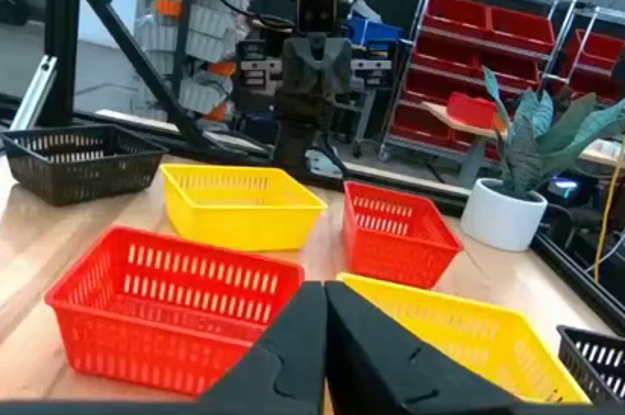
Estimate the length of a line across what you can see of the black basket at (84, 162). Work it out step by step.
Real size ≈ 16.1 cm
Edge pixels: (10, 170), (162, 159)
Size in pixels = √((162 − 10)² + (170 − 159)²) = 152 px
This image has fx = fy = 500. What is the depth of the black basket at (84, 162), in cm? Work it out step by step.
Distance = focal length × real size / size in pixels = 500 × 16.1 / 152 = 53.0 cm
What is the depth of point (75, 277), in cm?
30.4
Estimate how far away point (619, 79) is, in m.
3.490
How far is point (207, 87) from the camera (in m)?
2.737
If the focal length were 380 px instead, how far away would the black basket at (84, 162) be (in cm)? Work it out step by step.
Distance = focal length × real size / size in pixels = 380 × 16.1 / 152 = 40.3 cm
